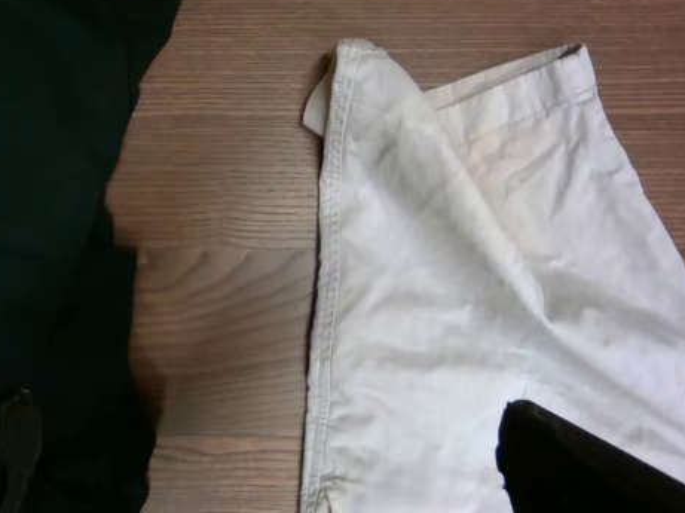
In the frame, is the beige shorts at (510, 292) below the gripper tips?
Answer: No.
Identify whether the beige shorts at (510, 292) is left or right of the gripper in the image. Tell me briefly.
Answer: The beige shorts? right.
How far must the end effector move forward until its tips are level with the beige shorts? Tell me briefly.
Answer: 21.2 cm in the pointing direction.
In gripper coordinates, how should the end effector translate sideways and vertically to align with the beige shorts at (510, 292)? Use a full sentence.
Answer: The gripper should go 16.4 cm to the right and 10.0 cm down.
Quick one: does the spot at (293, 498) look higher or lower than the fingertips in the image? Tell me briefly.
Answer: In the image, the spot at (293, 498) appears lower than the fingertips.
